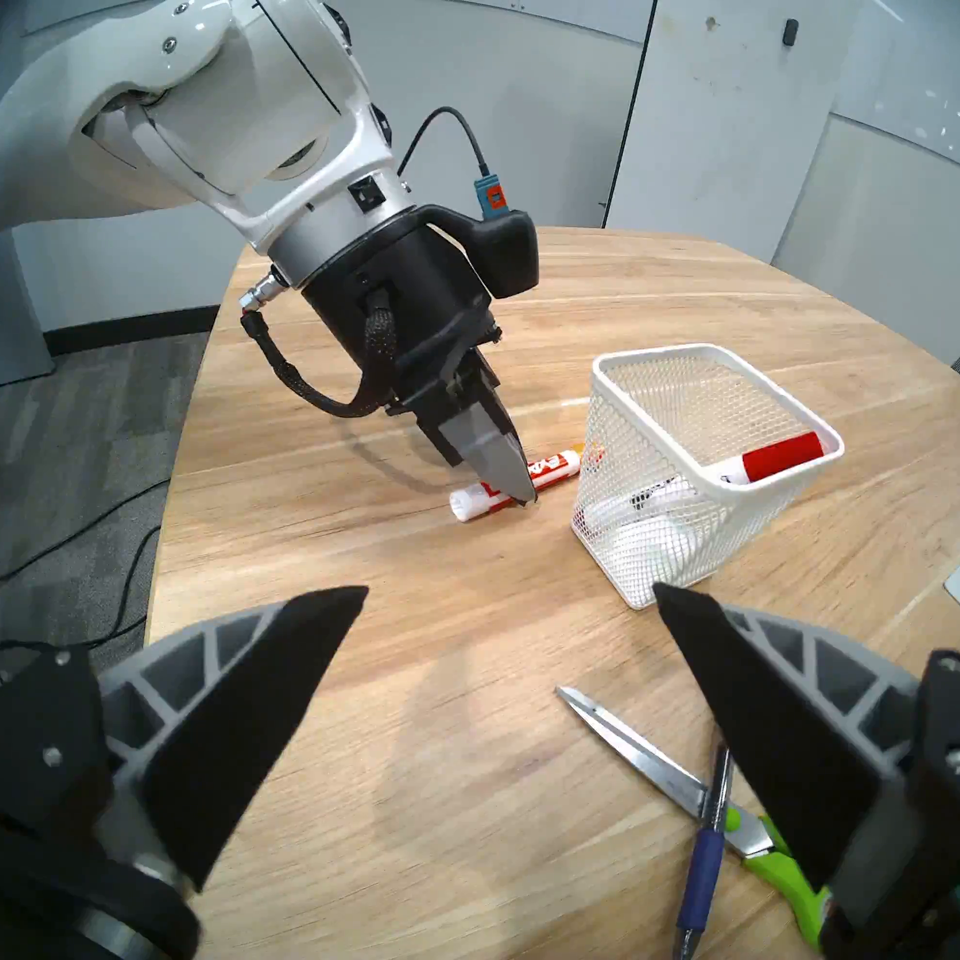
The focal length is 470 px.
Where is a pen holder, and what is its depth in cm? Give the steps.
Pixel: (672, 411)
Edge pixels: (577, 536), (758, 371)
Size in the image = √((758 - 577)² + (536 - 371)²) = 245 px
Physical size ≈ 13.3 cm
Distance from the camera = focal length · physical size / size in the image = 470 · 13.3 / 245 = 25.5 cm
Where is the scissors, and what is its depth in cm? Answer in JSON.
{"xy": [754, 838], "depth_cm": 16.6}
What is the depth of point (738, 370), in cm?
24.7
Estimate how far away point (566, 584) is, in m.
0.259
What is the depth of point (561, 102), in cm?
176.8
